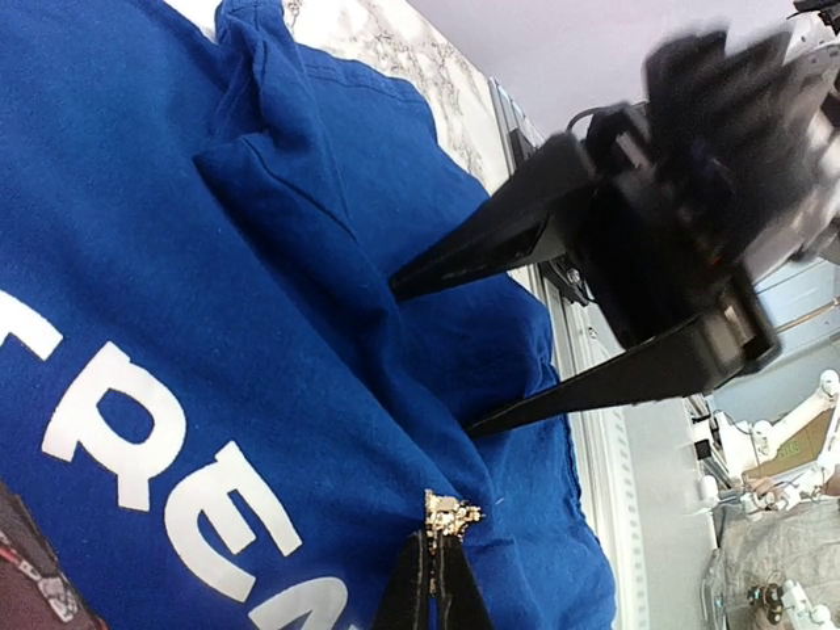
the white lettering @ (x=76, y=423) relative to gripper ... left by 7.2 cm; up by 4.0 cm; back by 0.9 cm
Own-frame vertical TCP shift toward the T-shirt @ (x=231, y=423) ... up
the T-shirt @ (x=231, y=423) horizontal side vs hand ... left
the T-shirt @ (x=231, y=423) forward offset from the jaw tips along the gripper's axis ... 1.5 cm
